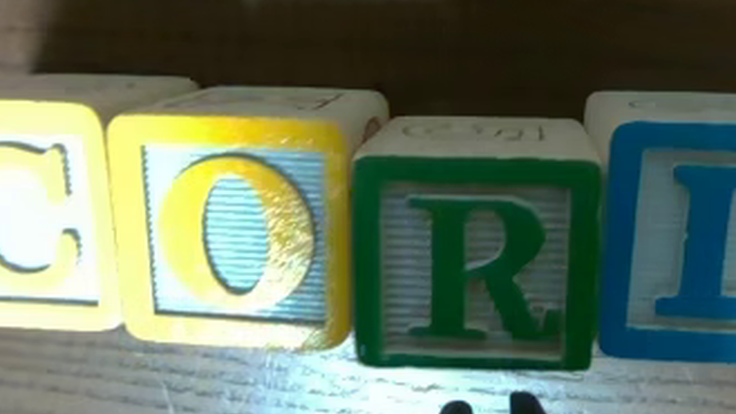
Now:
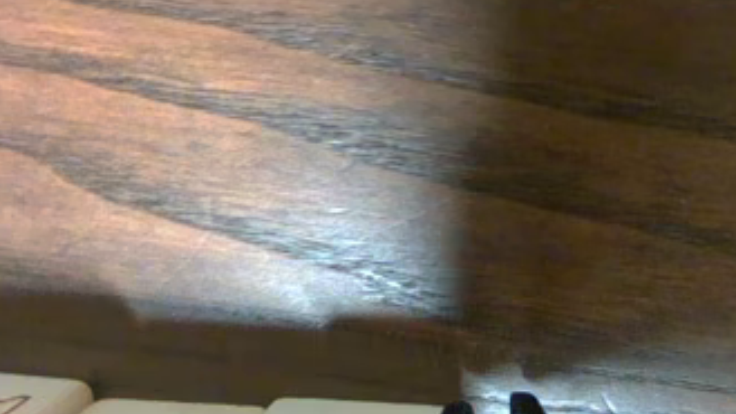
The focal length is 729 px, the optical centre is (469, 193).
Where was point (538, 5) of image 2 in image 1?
out of view
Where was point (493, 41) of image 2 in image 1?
out of view
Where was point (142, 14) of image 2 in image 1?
out of view
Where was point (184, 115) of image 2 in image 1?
out of view
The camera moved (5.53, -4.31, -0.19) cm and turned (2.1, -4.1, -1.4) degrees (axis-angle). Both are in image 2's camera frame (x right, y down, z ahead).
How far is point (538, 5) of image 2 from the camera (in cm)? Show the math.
In image 1: out of view, so can't triangulate
Depth ≈ 9.6 cm
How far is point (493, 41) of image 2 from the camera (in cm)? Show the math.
In image 1: out of view, so can't triangulate
Depth ≈ 9.8 cm
